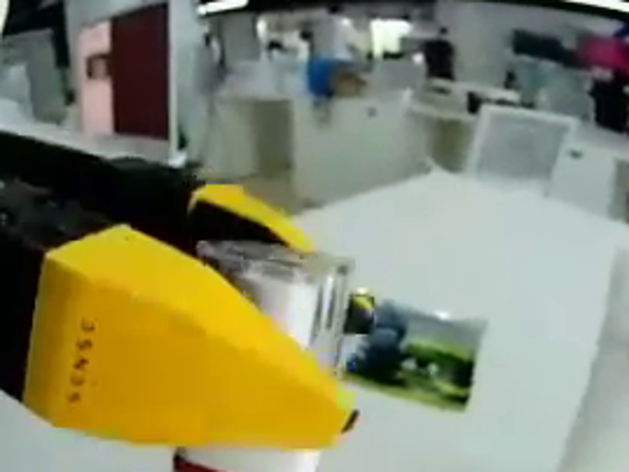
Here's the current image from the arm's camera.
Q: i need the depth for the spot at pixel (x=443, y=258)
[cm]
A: 69 centimetres
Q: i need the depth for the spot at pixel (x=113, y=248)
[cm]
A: 6 centimetres
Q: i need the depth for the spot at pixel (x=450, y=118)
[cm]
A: 255 centimetres
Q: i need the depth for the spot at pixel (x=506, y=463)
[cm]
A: 33 centimetres
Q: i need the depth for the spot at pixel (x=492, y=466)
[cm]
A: 32 centimetres
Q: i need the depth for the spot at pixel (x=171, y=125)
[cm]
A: 67 centimetres
